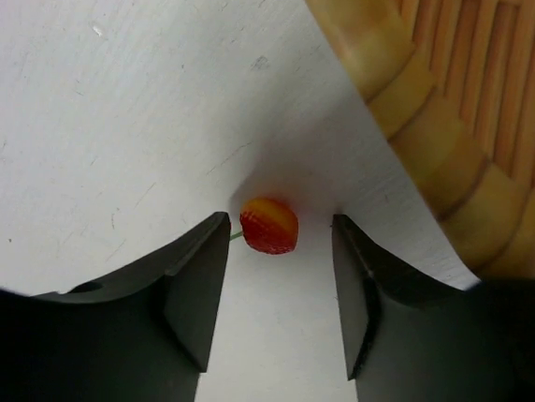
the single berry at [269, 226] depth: 14.0 centimeters
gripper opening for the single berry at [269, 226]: 2.2 centimeters
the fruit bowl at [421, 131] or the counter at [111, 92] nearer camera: the fruit bowl
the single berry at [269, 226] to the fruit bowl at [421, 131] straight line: 9.1 centimeters
